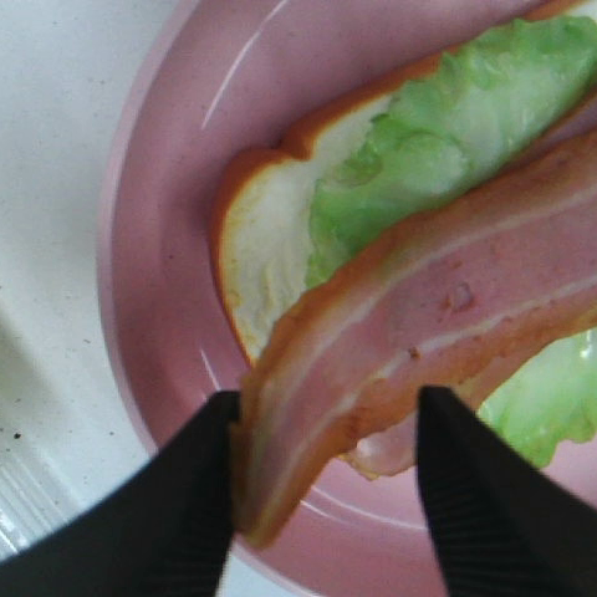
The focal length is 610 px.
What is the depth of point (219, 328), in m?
0.168
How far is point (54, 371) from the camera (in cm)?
17.6
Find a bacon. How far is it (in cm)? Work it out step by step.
Position in the image: (588, 236)
Edges: (390, 229), (475, 374)
Span in pixels = √((475 - 390)² + (374 - 229)²) = 168 px
True span ≈ 4.2 cm
Distance from the camera = focal length × true span / span in pixels = 610 × 4.2 / 168 = 15.2 cm
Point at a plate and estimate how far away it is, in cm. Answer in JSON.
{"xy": [235, 67], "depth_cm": 14.8}
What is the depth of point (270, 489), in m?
0.106
